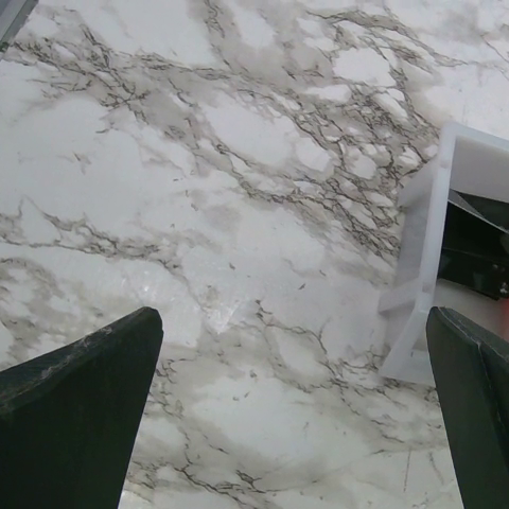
How far left or right of the fingertips is the white bin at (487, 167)?
[1] right by 138 millimeters
[2] left by 138 millimeters
Answer: 1
How much does the wrist need to advance for the fingertips to be even with the white bin?
[1] 197 millimeters
[2] 124 millimeters
[3] 78 millimeters
Answer: 1
